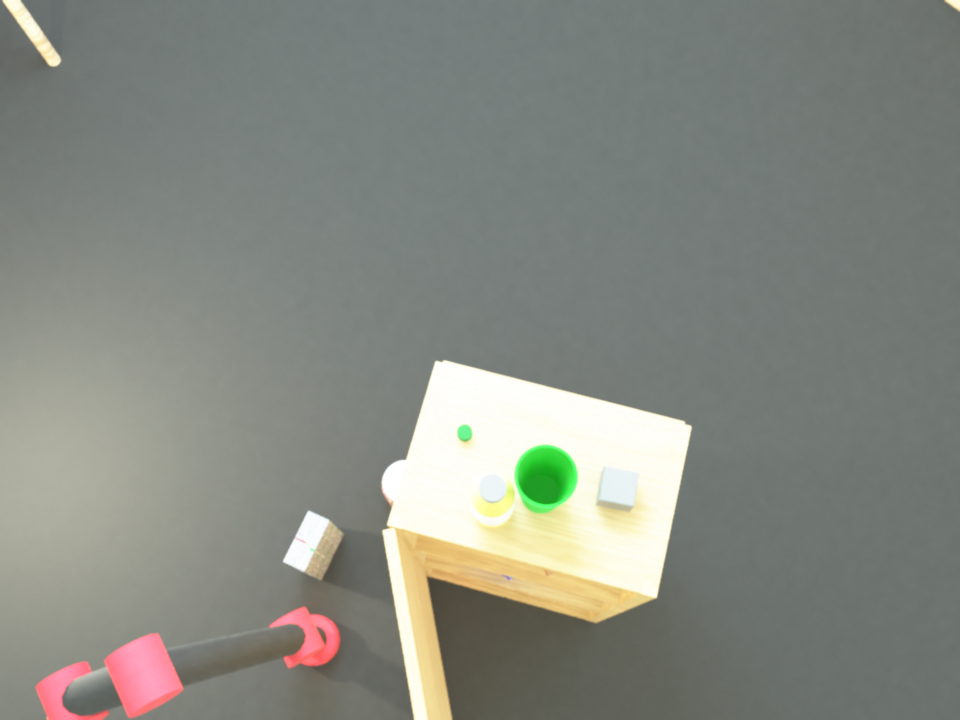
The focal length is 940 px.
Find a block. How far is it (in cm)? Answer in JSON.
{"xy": [617, 489], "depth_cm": 108.3}
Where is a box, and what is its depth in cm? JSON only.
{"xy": [314, 546], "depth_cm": 155.7}
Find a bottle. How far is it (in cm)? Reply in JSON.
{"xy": [492, 498], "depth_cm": 99.9}
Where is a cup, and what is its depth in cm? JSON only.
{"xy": [545, 477], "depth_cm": 112.5}
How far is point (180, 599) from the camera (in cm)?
169.5
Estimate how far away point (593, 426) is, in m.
1.149
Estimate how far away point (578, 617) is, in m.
1.676
